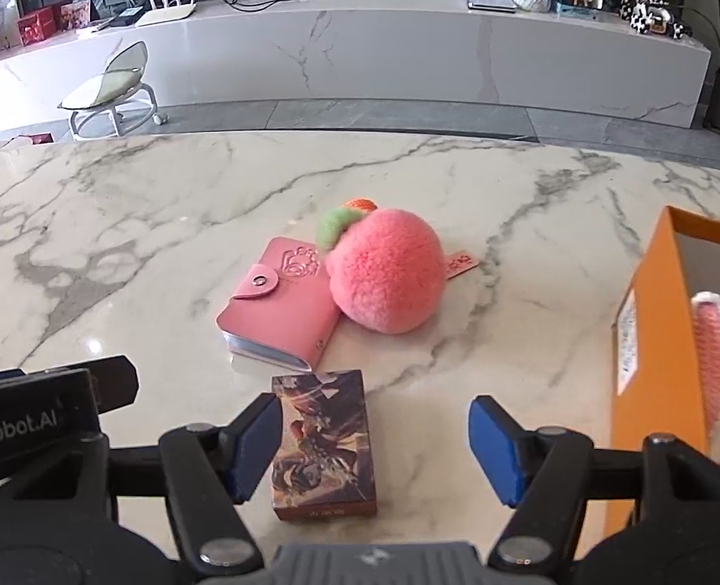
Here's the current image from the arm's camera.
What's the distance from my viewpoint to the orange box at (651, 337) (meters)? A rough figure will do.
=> about 0.25 m
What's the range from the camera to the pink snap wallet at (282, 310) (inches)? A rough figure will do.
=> about 14 in
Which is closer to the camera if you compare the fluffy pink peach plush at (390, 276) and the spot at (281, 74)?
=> the fluffy pink peach plush at (390, 276)
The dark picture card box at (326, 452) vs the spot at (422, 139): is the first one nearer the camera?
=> yes
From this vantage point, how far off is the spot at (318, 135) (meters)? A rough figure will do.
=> about 0.55 m
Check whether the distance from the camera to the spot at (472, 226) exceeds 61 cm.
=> no
